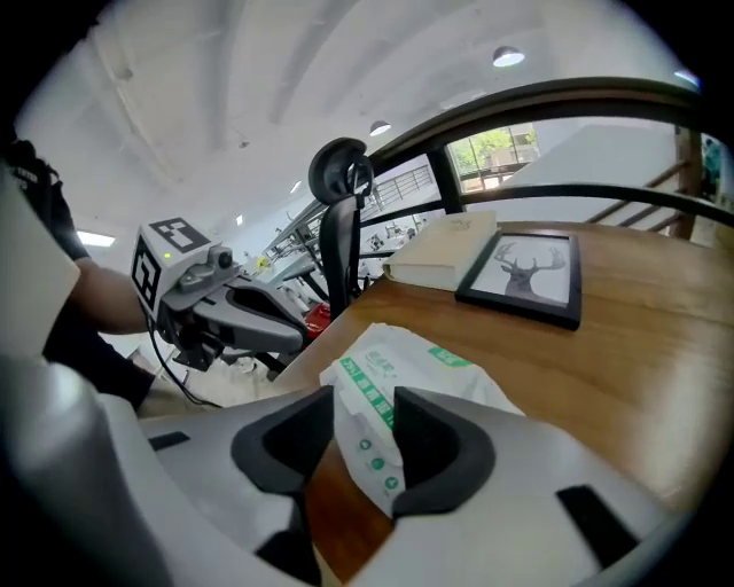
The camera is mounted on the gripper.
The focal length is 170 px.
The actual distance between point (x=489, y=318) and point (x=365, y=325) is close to 182mm.
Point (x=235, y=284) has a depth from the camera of 162mm.
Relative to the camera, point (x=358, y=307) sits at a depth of 336mm.
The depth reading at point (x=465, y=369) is 125mm.
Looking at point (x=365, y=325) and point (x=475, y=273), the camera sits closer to point (x=475, y=273).
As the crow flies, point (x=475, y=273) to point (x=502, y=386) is 164mm.
